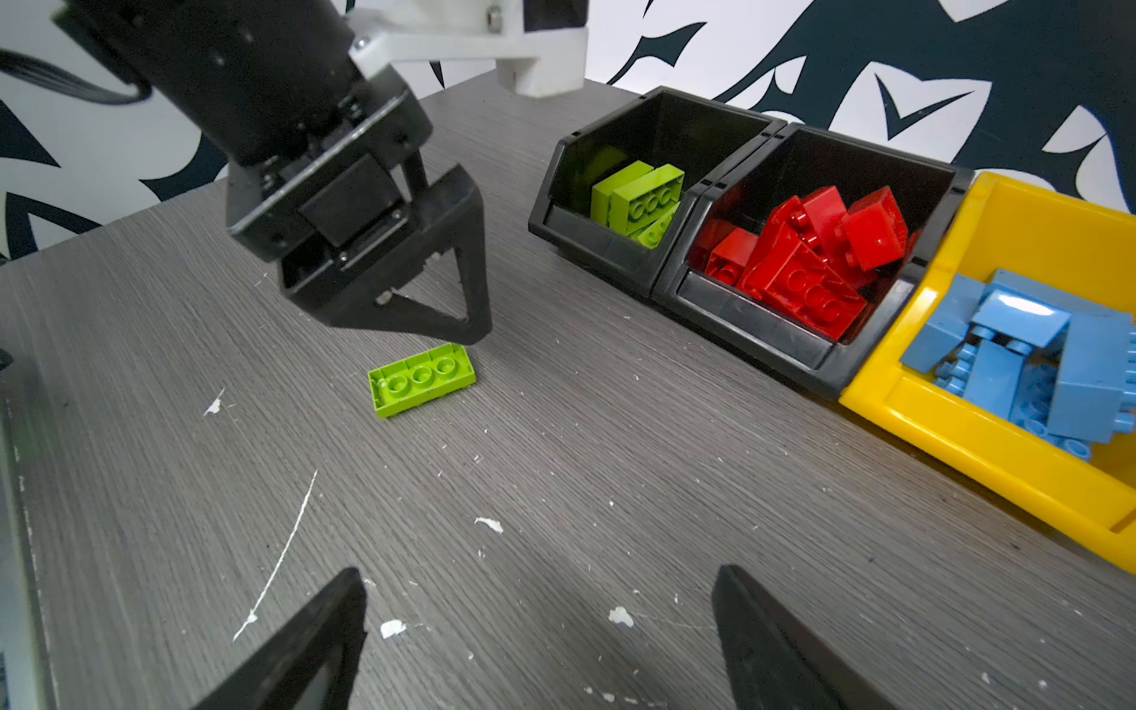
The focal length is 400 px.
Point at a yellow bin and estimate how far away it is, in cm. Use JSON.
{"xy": [980, 445], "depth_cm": 18.9}
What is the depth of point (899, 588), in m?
0.188
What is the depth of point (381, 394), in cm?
25.7
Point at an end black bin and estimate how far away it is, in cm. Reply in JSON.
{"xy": [810, 158], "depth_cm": 31.2}
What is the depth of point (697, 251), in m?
0.266
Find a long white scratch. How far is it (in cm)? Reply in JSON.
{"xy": [250, 617], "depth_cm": 19.0}
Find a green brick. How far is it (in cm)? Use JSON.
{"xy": [428, 376], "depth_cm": 26.5}
